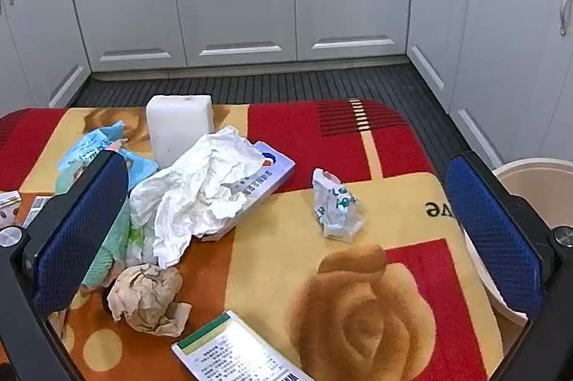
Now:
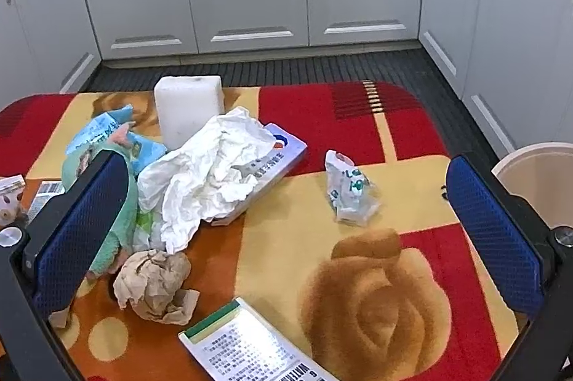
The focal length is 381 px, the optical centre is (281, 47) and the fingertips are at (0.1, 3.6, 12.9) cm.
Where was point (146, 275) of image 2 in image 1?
[139, 289]
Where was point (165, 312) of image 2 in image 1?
[158, 324]
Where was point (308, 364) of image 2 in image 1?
[296, 374]
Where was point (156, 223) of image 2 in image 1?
[148, 239]
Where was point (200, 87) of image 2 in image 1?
[190, 106]
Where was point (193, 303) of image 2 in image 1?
[185, 316]
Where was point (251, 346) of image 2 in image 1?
[241, 357]
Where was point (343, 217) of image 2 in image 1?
[329, 234]
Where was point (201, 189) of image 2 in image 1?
[192, 206]
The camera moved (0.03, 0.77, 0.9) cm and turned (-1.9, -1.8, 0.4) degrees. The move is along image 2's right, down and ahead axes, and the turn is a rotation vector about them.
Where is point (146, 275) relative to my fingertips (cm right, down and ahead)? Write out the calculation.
Match in image 1: (139, 289)
Lens distortion: too large to triangulate
Depth ~ 20.1 cm
Right of the camera ~ -8.6 cm
Down from the camera ~ 14.6 cm
From the fingertips = (right, down, depth) - fingertips = (-8.6, 14.6, 20.1) - (0.1, 3.6, 12.9) = (-8.7, 11.0, 7.2) cm
If I closed now, would that point be between the fingertips? no
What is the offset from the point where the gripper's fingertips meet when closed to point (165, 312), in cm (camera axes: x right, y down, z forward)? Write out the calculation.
Match in image 1: (158, 324)
Lens distortion: too large to triangulate
Depth ~ 20.1 cm
Right of the camera ~ -7.7 cm
Down from the camera ~ 17.8 cm
From the fingertips = (right, down, depth) - fingertips = (-7.7, 17.8, 20.1) - (0.1, 3.6, 12.9) = (-7.8, 14.2, 7.2) cm
If I closed now, would that point be between the fingertips? no
